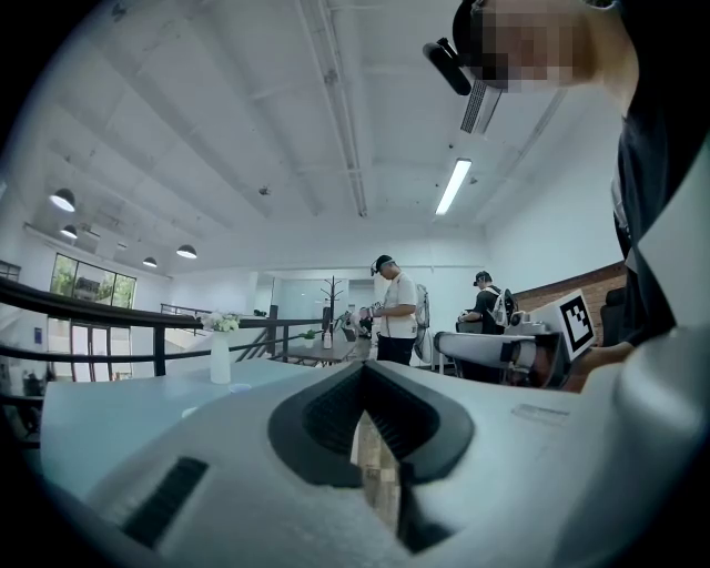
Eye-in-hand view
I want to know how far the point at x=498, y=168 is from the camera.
About 1.98 m.
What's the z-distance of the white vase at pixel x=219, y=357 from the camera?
About 0.58 m from the camera.
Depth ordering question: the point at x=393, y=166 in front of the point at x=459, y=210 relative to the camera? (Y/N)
Y.
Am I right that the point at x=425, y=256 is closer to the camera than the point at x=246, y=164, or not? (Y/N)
N.
